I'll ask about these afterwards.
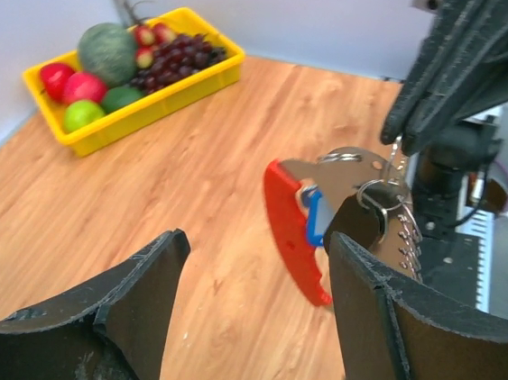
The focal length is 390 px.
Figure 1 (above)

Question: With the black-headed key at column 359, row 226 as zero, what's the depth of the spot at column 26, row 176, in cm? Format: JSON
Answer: {"value_cm": 51.6}

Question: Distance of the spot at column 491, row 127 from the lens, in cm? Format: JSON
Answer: {"value_cm": 46.9}

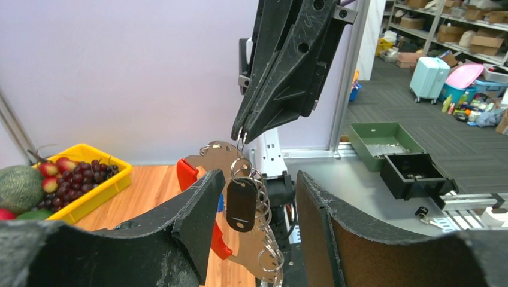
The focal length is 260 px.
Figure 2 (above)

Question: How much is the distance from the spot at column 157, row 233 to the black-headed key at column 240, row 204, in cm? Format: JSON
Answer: {"value_cm": 12.3}

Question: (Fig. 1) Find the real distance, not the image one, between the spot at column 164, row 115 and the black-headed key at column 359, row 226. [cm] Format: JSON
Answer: {"value_cm": 63.5}

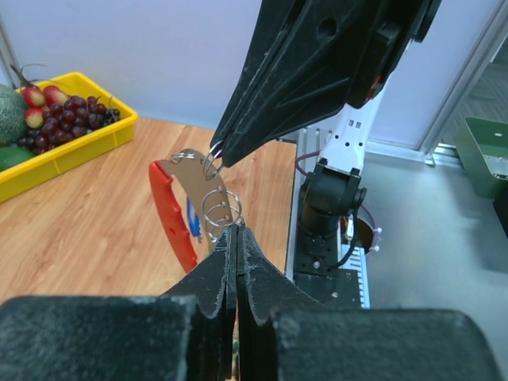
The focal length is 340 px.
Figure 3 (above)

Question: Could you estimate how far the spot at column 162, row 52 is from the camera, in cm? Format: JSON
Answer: {"value_cm": 75.1}

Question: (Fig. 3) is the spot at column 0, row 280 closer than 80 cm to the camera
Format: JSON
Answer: {"value": true}

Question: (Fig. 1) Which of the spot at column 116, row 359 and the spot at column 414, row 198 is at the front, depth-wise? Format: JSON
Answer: {"value": "spot at column 116, row 359"}

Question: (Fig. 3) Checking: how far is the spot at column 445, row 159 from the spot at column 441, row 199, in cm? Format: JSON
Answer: {"value_cm": 14.4}

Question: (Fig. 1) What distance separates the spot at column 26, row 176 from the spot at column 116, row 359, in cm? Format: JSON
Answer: {"value_cm": 70.2}

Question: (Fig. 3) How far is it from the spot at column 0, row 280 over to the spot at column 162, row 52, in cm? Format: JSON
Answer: {"value_cm": 54.1}

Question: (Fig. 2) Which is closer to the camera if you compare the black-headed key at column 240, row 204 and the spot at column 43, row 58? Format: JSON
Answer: {"value": "black-headed key at column 240, row 204"}

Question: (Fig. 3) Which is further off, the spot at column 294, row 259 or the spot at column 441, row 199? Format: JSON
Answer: {"value": "spot at column 441, row 199"}

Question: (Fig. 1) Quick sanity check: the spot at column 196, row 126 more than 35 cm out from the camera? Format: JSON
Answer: {"value": true}

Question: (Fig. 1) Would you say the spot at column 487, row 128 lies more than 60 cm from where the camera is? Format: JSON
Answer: {"value": false}

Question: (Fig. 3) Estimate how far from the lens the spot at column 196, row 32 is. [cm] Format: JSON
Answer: {"value_cm": 71.0}

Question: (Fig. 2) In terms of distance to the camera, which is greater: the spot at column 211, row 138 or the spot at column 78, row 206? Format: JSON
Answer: {"value": "spot at column 211, row 138"}

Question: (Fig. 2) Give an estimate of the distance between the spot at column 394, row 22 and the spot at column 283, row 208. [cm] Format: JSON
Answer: {"value_cm": 629.6}

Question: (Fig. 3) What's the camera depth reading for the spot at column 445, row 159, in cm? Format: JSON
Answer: {"value_cm": 80.7}

